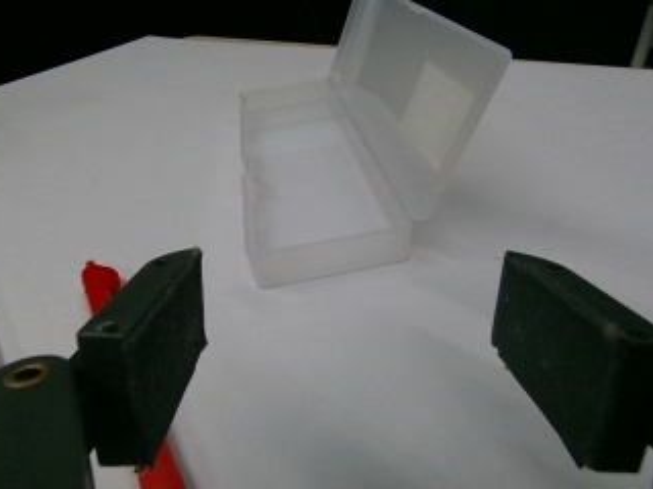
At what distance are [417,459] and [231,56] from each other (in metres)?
0.503

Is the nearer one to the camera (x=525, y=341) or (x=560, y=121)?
(x=525, y=341)

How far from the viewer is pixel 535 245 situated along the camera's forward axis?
205 millimetres

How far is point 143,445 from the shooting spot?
6.8 centimetres

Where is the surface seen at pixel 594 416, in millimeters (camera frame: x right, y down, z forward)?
(43, 28, 73)

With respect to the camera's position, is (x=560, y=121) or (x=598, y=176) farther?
(x=560, y=121)

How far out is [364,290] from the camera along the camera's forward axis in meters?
0.190

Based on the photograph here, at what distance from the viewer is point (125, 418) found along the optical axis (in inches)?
2.62

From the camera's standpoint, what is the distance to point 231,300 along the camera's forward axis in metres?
0.192

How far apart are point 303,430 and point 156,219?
0.160 meters

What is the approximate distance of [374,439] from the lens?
13.8cm

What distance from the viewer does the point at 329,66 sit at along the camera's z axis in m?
0.442

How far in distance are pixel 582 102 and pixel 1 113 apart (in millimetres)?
550

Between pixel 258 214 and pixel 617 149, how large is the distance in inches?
8.22

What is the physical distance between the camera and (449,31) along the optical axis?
0.201 meters

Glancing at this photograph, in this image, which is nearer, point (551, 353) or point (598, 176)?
point (551, 353)

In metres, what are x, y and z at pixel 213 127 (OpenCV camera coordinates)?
(-0.091, -0.094, 0.350)
